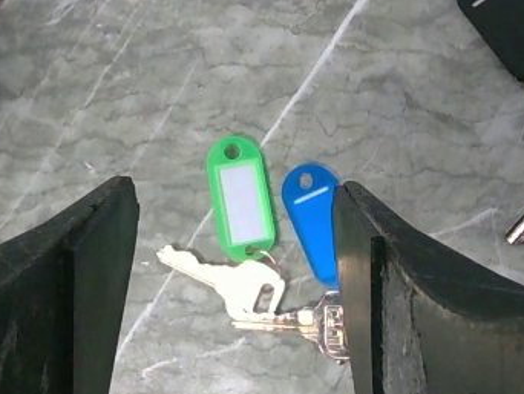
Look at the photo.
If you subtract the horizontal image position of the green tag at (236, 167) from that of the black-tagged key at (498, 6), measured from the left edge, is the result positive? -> Yes
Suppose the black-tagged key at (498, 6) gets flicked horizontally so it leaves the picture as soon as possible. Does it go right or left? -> Right
